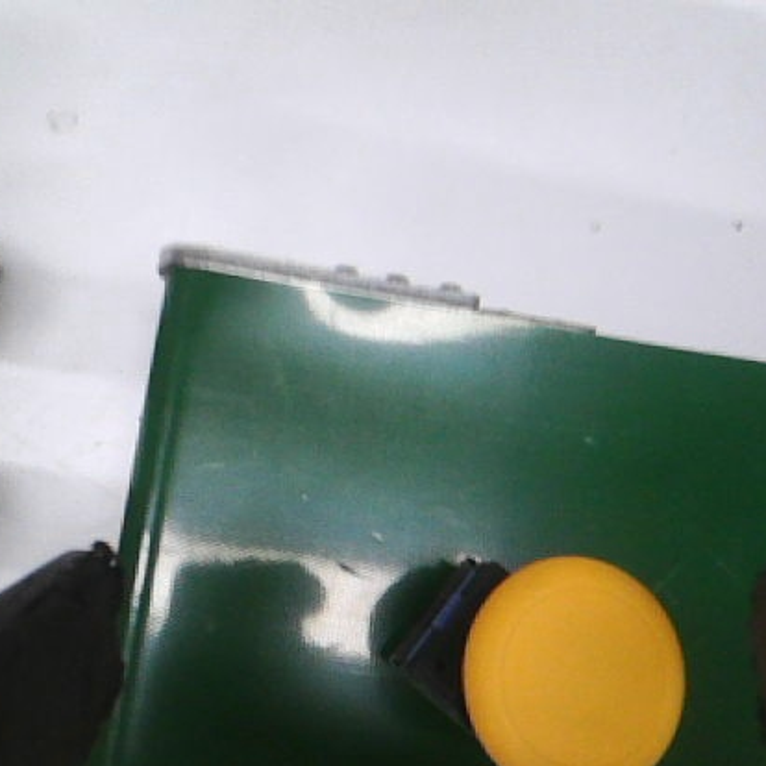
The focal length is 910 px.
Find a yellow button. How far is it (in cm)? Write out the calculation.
Pixel: (572, 676)
Opposite edges: (482, 746), (640, 582)
Size in the image = √((640 − 482)² + (746 − 582)²) = 228 px
Actual size ≈ 4.1 cm
Distance from the camera = focal length × actual size / size in the image = 910 × 4.1 / 228 = 16.4 cm
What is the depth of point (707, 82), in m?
0.344
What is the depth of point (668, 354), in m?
0.243
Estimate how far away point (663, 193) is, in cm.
33.2
